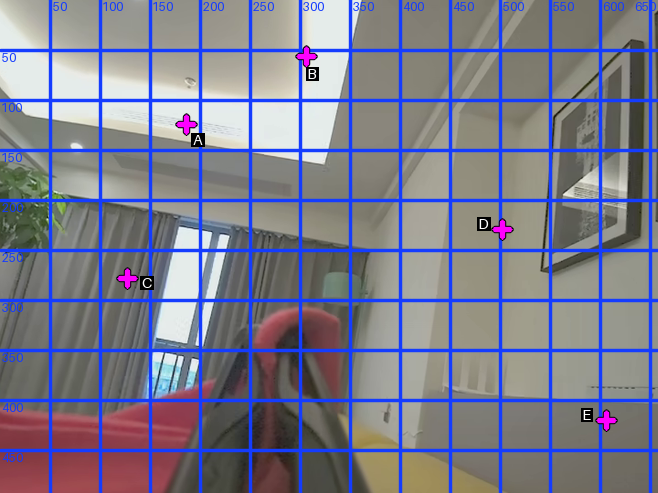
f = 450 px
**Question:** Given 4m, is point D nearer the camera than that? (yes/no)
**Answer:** Yes

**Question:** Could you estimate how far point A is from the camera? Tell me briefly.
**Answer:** 3.23m from the camera.

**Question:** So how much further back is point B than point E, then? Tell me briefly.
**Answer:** Point B is 1.71m farther back.

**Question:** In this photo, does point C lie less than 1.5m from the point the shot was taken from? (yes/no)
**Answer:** No

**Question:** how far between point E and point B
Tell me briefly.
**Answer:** The distance is about 2.26m.

